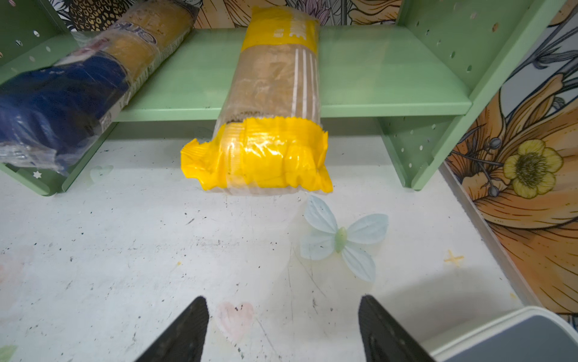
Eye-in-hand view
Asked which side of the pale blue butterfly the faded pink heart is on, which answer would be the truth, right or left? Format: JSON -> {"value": "left"}
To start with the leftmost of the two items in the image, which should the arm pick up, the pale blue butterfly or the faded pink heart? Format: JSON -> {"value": "the faded pink heart"}
